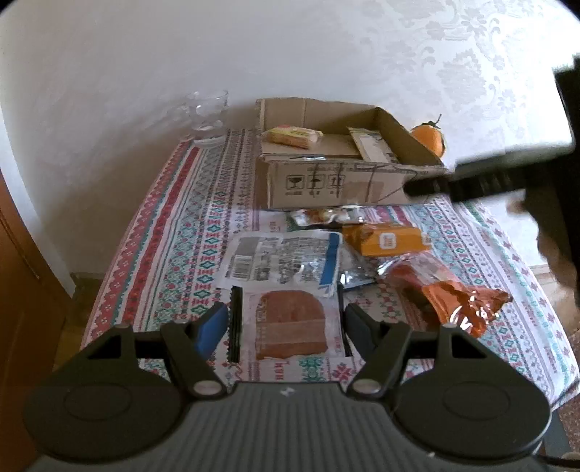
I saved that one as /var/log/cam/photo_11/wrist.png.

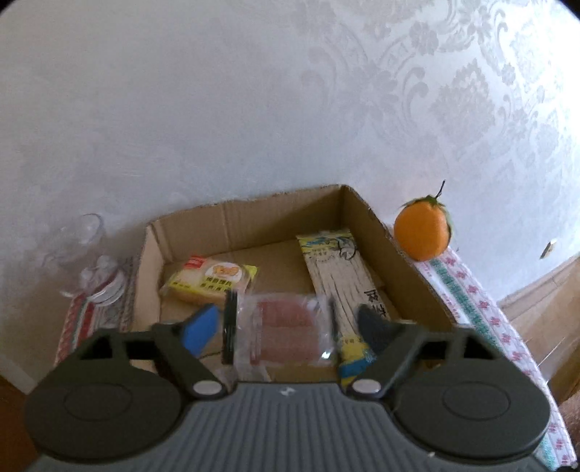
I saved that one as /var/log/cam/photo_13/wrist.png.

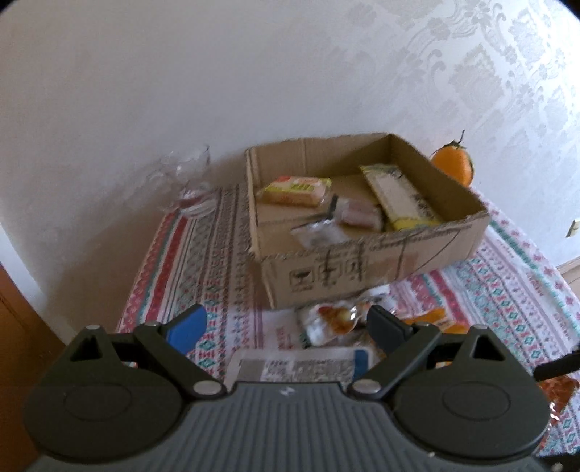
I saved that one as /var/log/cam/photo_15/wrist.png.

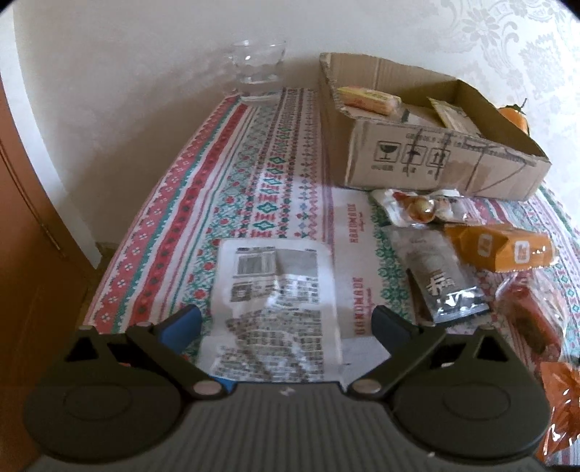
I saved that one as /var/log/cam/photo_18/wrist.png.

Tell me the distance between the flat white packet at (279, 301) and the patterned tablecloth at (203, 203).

110 mm

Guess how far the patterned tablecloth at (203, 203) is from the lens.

216 mm

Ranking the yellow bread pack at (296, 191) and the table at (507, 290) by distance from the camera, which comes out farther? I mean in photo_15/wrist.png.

the yellow bread pack

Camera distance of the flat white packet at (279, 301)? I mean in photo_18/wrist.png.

161 mm

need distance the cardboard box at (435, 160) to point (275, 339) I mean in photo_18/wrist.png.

189 mm

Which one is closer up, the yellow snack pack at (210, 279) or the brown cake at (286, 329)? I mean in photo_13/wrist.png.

the brown cake

